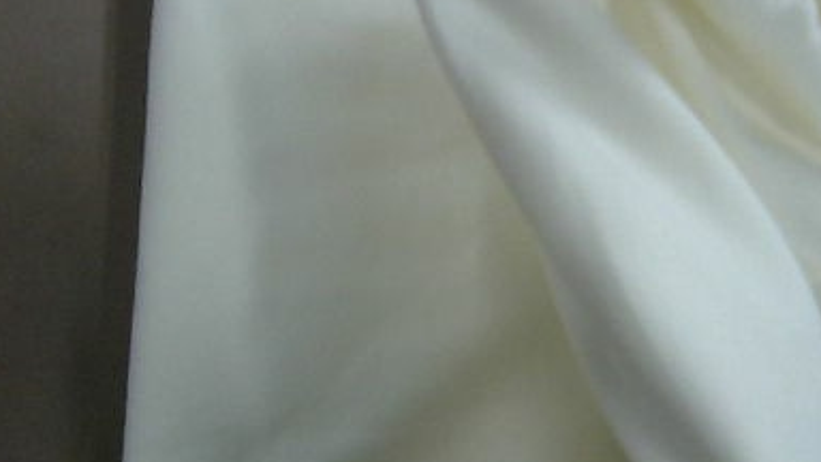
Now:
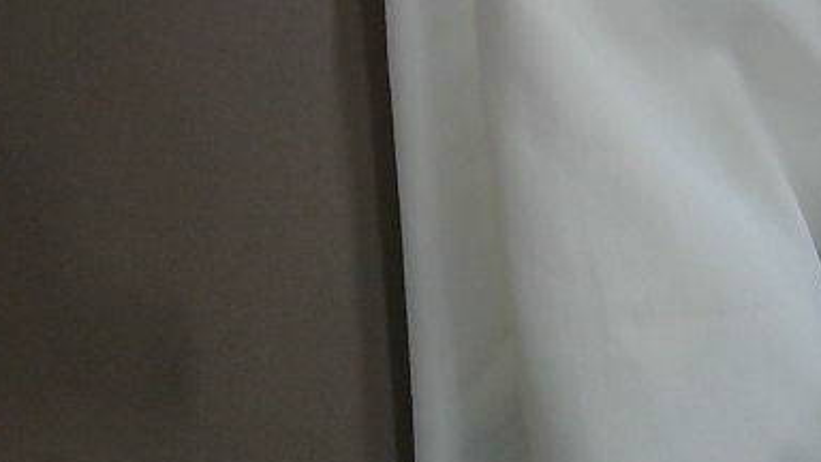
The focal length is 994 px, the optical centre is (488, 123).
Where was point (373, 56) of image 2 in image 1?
[103, 244]
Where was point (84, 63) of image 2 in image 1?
out of view
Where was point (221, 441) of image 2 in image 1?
out of view
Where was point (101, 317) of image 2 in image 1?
out of view
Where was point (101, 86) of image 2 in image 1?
out of view
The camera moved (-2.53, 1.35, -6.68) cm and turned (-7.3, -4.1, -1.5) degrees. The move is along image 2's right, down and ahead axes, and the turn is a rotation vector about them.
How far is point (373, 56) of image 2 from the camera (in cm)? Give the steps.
Same point in image 1: (103, 244)
Lens distortion: small
Corrected for the turn = (103, 244) rotated by (7.3, 4.1, 1.5) degrees = (184, 106)
Shift in x = 184 - 373 = -189 px
Pixels from centre = 184 - 488 = -304 px
Depth = (focal length × move right - pixels from centre × move ahead) / shift = (994 × (-2.53) - (-304) × (-6.68)) / (-189) = (-2514.82 - 2030.72) / (-189) = -4545.54 / (-189) = 24.1 cm
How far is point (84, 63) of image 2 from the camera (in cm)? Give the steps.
Same point in image 1: out of view, so can't triangulate
Depth ≈ 20.7 cm
